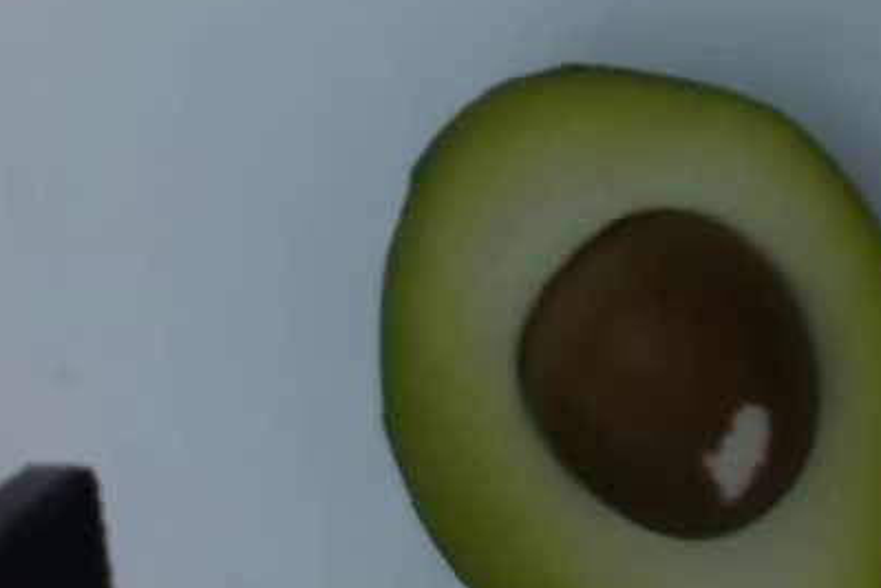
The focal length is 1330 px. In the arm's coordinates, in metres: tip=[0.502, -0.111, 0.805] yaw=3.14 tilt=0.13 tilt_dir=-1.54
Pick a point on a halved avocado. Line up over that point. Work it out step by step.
Halved avocado: pixel (652, 383)
Where the gripper would land: (637, 380)
Offset right in the picture ~ 0.001 m
Offset up in the picture ~ -0.001 m
Picture right, in the arm's axes = (cos(yaw), sin(yaw)) = (cos(3.14), sin(3.14)) = (-1.000, 0.002)
Picture up, in the arm's axes = (-sin(yaw), cos(yaw)) = (-0.002, -1.000)
Move = offset right * picture right + offset up * picture up = 0.001 * (-1.000, 0.002) + (-0.001) * (-0.002, -1.000) = (-0.001, 0.001) m
Goal = tip + move = (0.502, -0.111) + (-0.001, 0.001) = (0.501, -0.110) m
Length of the move = sqrt((-0.001)**2 + 0.001**2) = 0.001 m
Lined up to begin with (within 0.02 m)? 0.001 < 0.02, so yes
